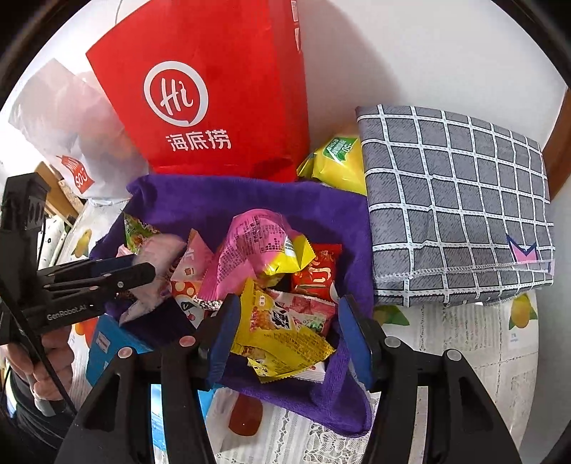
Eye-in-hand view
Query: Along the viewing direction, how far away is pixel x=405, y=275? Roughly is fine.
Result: 17 centimetres
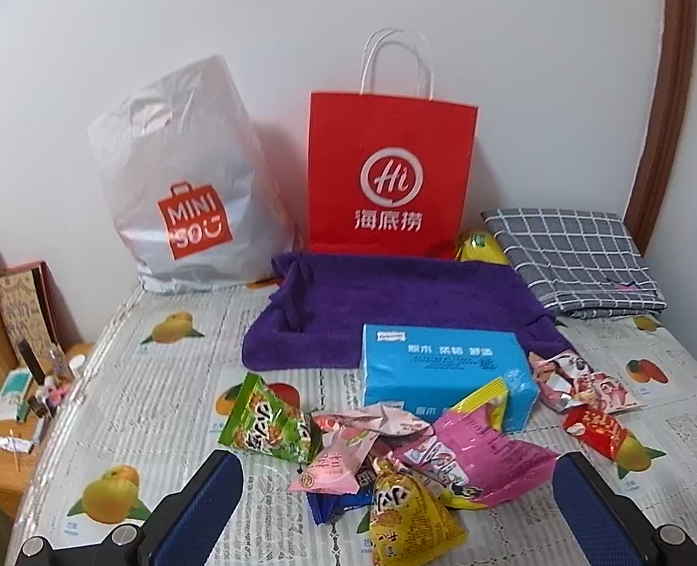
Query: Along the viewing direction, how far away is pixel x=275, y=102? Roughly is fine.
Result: 55 centimetres
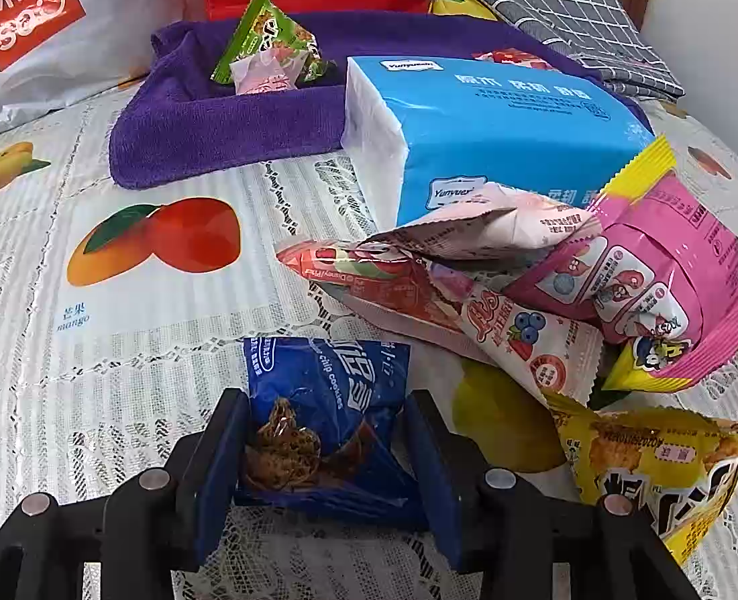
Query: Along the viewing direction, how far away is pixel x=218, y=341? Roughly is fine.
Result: 14 centimetres
